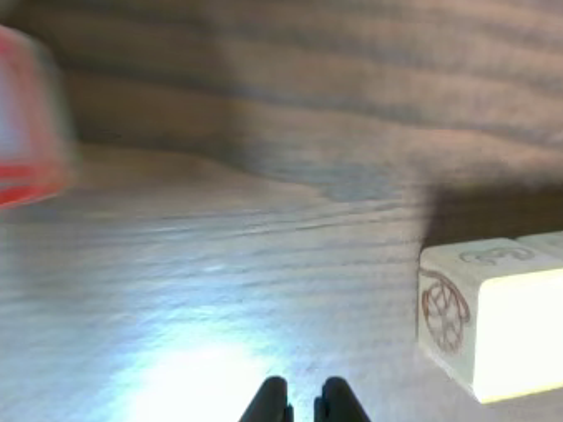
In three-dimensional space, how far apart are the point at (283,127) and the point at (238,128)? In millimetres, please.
11
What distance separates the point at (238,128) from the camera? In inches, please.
5.2
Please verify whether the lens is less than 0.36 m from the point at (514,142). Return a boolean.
True
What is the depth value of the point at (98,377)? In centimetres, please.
13.6
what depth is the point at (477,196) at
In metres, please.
0.153
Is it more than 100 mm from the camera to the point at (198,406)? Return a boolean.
True
